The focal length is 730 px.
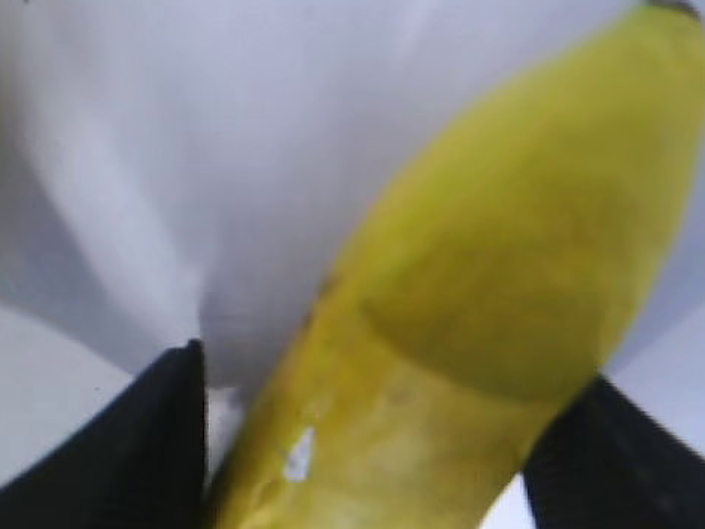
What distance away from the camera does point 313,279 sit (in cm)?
12.9

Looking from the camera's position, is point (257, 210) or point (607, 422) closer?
point (607, 422)

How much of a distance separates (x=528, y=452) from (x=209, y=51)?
0.257 feet

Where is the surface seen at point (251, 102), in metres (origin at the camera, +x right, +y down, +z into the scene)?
(-0.016, -0.026, 0.118)

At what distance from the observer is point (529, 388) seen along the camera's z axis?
0.333 ft

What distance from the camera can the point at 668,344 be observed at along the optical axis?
0.128m

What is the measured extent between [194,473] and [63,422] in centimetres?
4.8

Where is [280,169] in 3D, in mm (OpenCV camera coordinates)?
(-12, -16, 122)

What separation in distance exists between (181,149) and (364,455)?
0.059 meters

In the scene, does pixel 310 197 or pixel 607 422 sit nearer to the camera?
pixel 607 422

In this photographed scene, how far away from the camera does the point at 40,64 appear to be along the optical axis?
119mm

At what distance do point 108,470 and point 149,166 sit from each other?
0.188 ft

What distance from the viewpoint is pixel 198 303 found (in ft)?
0.436

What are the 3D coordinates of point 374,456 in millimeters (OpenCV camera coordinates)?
(3, 26, 99)

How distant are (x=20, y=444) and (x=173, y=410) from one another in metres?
0.067

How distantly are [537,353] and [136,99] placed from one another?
0.245 feet

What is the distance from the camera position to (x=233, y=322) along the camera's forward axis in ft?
0.439

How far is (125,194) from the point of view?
0.414ft

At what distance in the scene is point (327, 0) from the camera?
111 mm

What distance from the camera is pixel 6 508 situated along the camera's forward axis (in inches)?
2.98
